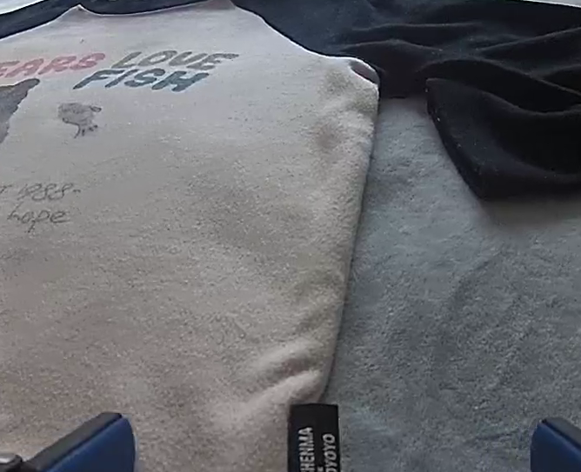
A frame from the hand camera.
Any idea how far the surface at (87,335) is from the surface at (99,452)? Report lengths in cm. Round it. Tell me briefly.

8 cm or so.

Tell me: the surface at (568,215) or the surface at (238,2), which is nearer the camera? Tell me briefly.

The surface at (568,215), by the look of it.

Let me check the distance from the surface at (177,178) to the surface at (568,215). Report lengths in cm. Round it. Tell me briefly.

Straight line: 15 cm.

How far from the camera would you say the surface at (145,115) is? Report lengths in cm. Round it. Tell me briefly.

Depth: 30 cm.

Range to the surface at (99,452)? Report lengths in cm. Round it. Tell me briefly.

Around 12 cm.

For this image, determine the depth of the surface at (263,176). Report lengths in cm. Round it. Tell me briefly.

Looks like 25 cm.

